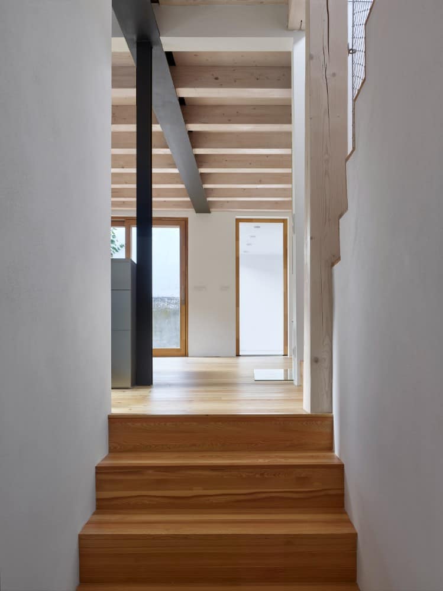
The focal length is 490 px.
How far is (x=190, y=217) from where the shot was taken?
26.4ft

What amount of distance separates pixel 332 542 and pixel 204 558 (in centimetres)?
52

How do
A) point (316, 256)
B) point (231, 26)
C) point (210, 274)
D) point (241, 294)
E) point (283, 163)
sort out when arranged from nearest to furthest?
point (316, 256) → point (231, 26) → point (283, 163) → point (210, 274) → point (241, 294)

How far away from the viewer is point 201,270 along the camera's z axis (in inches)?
316

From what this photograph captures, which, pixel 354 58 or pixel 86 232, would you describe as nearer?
pixel 86 232

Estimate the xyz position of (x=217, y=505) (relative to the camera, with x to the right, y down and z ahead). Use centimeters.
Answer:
(-2, 95, 222)

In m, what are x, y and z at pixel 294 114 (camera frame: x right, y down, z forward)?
(0.59, -1.47, 3.97)

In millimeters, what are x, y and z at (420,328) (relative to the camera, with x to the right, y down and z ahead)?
(523, 88, 1288)

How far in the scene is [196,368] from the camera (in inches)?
213

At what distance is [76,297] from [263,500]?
1.24 m

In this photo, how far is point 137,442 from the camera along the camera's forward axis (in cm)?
247

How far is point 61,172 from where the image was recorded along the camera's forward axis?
1770 mm

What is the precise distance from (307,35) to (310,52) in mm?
124

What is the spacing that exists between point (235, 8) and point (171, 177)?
11.6 ft

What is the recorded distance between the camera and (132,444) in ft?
8.11

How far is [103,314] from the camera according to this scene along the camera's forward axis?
2379mm

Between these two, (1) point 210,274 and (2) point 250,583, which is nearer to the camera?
(2) point 250,583

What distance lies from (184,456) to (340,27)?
2369mm

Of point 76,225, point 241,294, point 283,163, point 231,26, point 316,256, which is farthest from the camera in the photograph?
point 241,294

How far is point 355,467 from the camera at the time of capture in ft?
6.59

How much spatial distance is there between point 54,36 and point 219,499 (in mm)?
1980

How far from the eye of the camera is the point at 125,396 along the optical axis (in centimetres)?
322

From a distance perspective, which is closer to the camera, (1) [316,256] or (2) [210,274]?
(1) [316,256]
